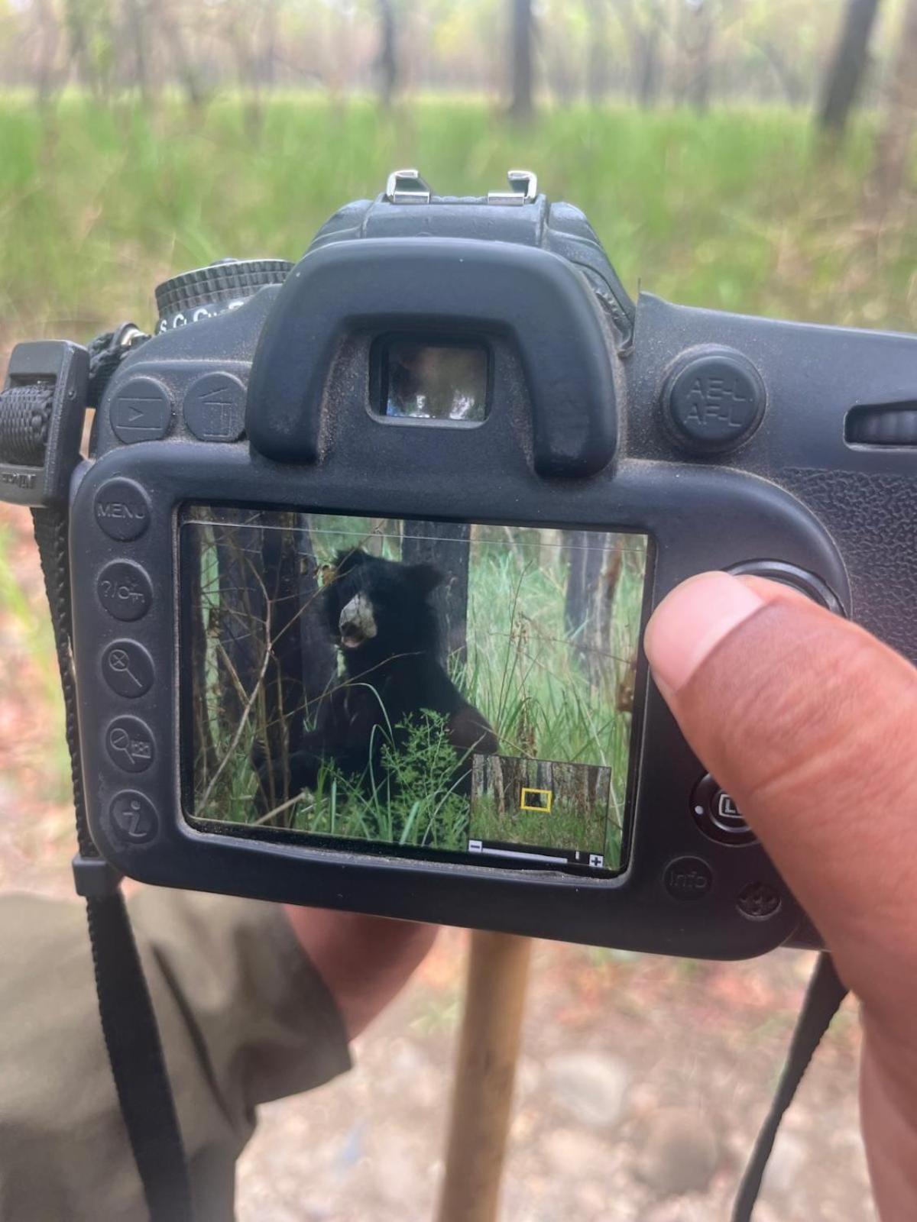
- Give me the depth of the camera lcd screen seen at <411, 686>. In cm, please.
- 20.2 centimeters
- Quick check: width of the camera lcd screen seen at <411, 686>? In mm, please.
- 64 millimeters
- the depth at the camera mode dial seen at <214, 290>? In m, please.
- 0.211 meters
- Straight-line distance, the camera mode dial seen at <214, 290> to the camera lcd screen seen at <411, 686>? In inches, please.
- 2.6 inches
